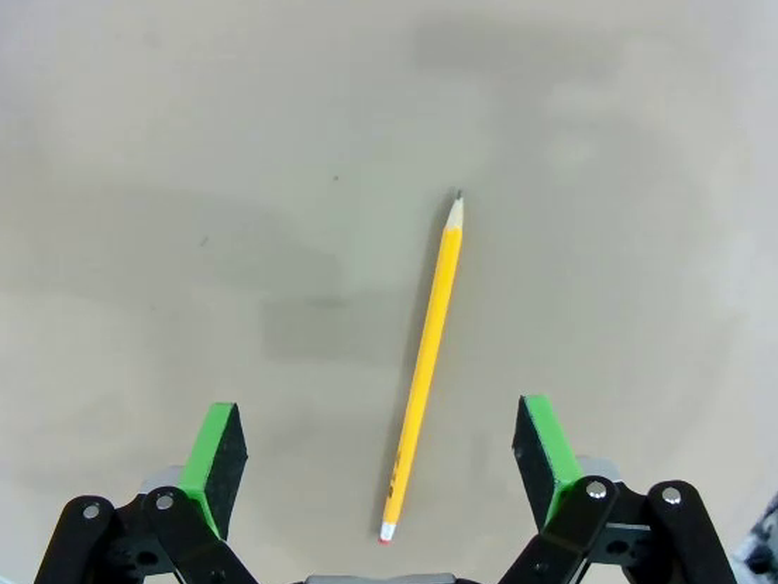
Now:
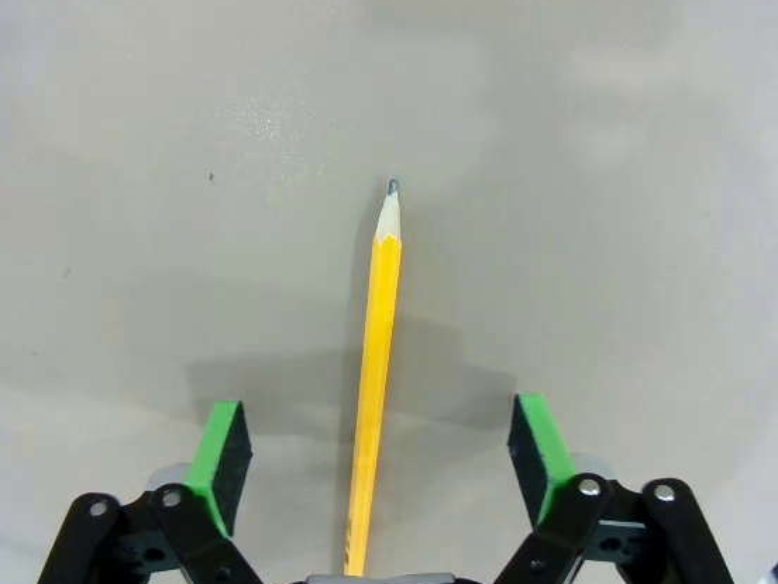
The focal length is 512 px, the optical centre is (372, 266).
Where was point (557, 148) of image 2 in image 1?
[566, 178]
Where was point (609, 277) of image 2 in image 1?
[597, 268]
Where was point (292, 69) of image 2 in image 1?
[399, 111]
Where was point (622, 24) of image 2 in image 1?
[613, 98]
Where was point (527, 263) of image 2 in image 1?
[542, 254]
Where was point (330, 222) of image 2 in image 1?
[414, 217]
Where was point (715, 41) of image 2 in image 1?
[677, 109]
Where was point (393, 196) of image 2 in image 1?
[460, 201]
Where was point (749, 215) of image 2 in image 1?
[698, 230]
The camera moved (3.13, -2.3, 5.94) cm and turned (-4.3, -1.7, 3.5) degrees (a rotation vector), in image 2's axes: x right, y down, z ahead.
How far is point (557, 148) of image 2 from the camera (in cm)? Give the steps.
Match in image 1: (566, 178)
Lens distortion: too large to triangulate
Depth ≈ 12.4 cm
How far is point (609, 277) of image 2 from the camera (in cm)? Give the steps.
Match in image 1: (597, 268)
Lens distortion: too large to triangulate
Depth ≈ 13.7 cm
